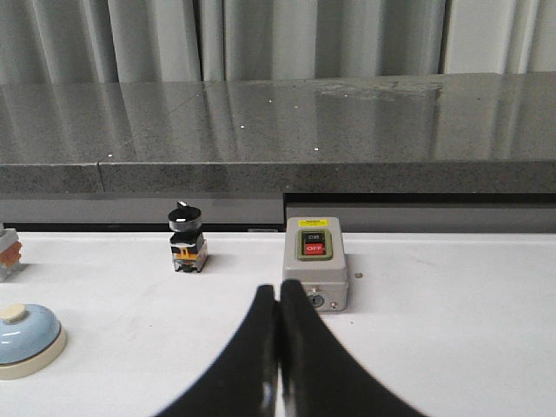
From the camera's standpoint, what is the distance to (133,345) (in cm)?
37.2

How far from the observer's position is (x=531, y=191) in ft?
1.57

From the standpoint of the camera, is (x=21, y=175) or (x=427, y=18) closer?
(x=21, y=175)

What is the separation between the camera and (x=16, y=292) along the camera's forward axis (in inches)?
17.66

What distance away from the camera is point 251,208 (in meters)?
0.54

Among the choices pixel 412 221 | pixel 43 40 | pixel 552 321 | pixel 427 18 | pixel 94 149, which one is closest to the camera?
pixel 552 321

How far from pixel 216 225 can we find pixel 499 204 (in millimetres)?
345

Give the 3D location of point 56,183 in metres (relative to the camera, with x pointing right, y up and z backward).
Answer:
(-0.270, 0.018, -0.531)

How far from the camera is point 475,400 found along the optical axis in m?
0.31

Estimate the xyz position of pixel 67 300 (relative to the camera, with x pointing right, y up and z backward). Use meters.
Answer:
(-0.209, -0.102, -0.434)

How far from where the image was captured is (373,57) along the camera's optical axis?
1058 millimetres

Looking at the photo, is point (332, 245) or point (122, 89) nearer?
point (332, 245)

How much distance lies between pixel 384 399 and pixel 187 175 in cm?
46.7

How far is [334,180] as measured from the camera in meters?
0.50

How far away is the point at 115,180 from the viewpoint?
521mm

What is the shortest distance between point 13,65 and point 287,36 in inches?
28.88

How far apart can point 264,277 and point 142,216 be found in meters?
0.20

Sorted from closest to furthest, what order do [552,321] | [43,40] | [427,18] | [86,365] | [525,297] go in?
1. [86,365]
2. [552,321]
3. [525,297]
4. [427,18]
5. [43,40]

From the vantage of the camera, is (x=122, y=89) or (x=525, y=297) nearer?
(x=525, y=297)

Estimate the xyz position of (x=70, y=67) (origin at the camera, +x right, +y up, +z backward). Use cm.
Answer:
(-53.9, 34.6, -113.9)

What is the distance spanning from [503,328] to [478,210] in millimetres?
178

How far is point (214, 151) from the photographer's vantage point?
0.55 meters

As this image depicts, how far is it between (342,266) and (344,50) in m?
0.85
